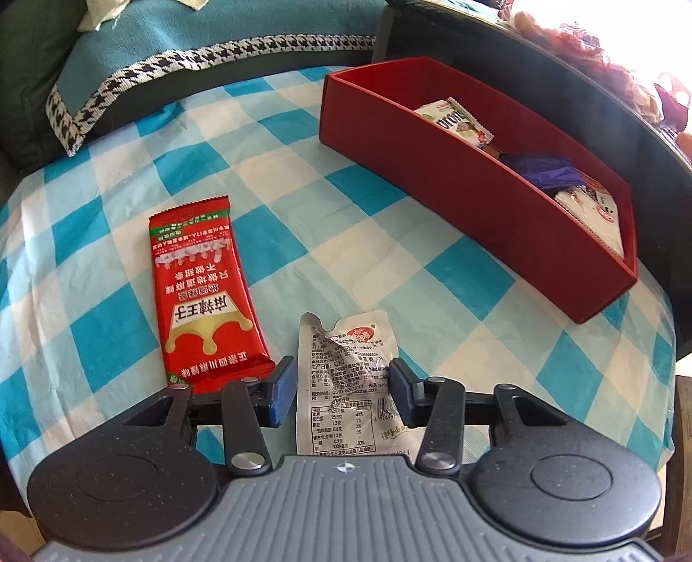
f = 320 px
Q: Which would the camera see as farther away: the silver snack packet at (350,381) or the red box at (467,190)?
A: the red box
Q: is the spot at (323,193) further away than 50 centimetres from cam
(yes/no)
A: no
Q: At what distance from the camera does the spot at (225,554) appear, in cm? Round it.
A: approx. 3 centimetres
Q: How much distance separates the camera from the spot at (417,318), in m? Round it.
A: approx. 0.20 metres
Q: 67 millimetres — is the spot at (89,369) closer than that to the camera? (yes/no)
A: no
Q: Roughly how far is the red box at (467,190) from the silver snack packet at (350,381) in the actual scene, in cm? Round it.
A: approx. 16 centimetres
